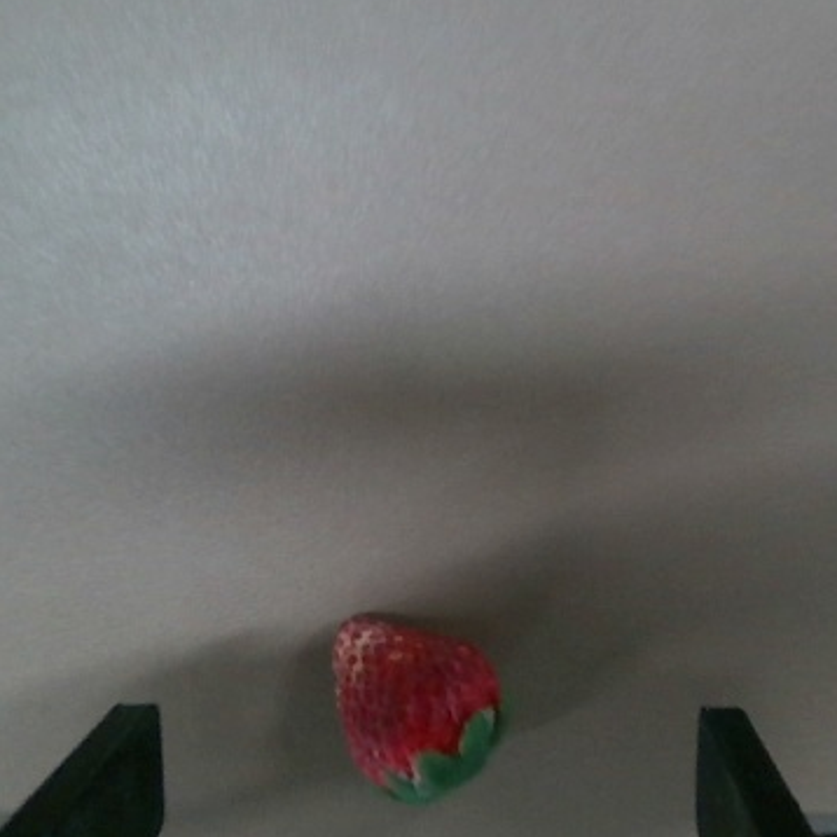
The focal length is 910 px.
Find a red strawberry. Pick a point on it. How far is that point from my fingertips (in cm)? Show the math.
Where the fingertips would meet: at (432, 726), depth ≈ 16.4 cm
Red strawberry: at (417, 690), depth ≈ 16.4 cm
Forward = object depth − fingertip depth = 16.4 − 16.4 = 0.0 cm
Right of the fingertips ≈ -0.3 cm
Down from the fingertips ≈ -0.7 cm
Total distance = √(forward² + right² + down²) = √(0.0² + (-0.3)² + (-0.7)²) = 0.8 cm
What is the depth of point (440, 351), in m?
0.183
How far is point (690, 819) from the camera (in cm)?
20.2
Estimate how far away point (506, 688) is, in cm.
19.2
